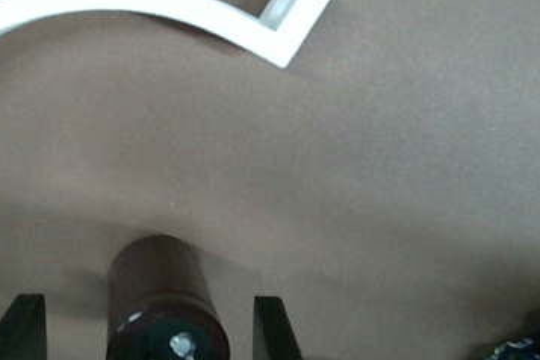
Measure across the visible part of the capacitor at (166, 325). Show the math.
True size ≈ 2.6 cm
Edge pixels: (109, 325), (221, 325)
Size in pixels = 221 - 109 = 112 px
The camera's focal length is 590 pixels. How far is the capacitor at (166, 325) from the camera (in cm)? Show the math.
Distance = focal length · true size / size in pixels = 590 · 2.6 / 112 = 13.7 cm
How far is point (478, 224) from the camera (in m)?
0.190
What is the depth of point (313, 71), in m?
0.175
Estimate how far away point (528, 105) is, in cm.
18.4
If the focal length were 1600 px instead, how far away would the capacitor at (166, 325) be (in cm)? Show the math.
Distance = focal length · true size / size in pixels = 1600 · 2.6 / 112 = 37.1 cm
